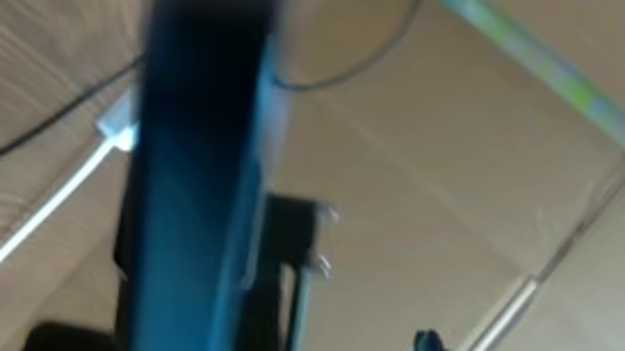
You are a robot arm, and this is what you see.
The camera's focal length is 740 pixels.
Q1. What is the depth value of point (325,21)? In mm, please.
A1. Roughly 1009mm

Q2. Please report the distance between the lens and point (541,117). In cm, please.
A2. Roughly 102.6cm

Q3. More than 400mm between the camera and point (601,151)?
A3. Yes

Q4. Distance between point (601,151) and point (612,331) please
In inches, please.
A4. Roughly 9.0in

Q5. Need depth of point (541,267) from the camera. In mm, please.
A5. Roughly 1006mm

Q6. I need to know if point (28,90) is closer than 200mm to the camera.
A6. No

